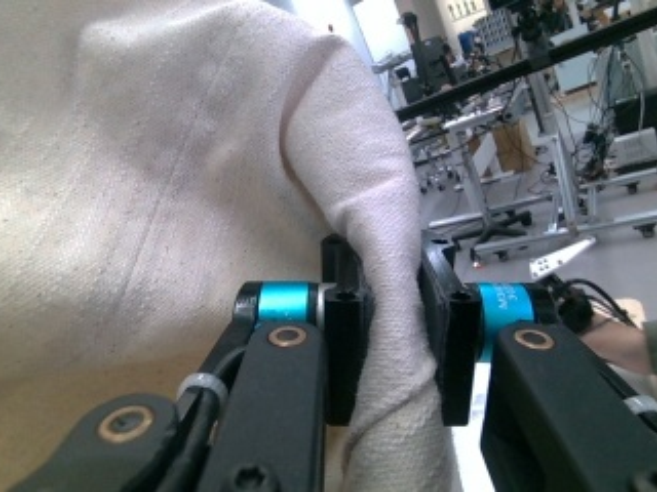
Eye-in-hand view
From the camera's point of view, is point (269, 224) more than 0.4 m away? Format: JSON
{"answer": false}
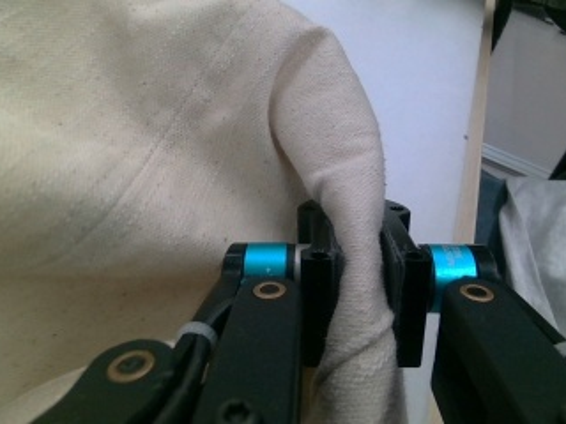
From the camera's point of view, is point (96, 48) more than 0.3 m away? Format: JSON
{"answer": false}
